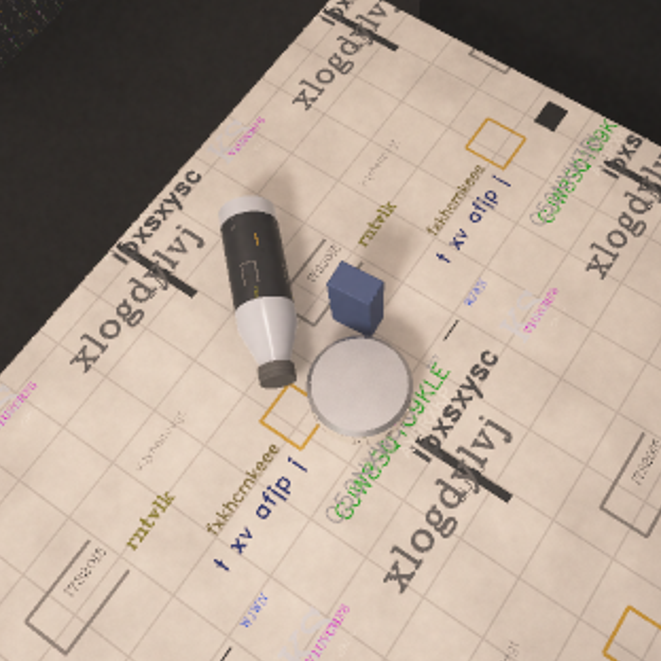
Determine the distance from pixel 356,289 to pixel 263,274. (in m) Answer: 0.082
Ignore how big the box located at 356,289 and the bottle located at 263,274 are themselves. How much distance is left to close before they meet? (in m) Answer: 0.029
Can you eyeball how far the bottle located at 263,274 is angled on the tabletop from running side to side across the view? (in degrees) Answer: 79
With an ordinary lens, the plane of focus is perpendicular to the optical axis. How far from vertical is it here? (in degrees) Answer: 67
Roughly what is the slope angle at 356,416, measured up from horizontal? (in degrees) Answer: 0
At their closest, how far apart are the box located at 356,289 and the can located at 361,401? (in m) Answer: 0.010
